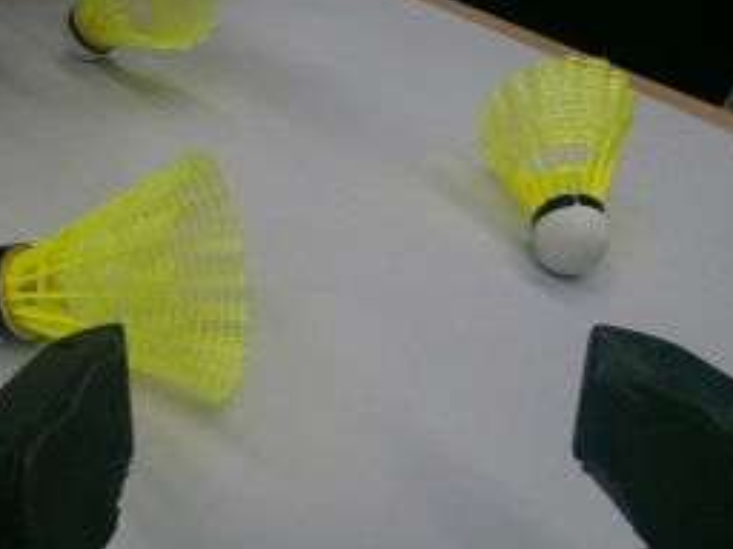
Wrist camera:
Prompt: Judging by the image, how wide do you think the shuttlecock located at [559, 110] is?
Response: Around 5.5 cm.

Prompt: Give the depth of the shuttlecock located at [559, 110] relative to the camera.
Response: Around 24.1 cm.

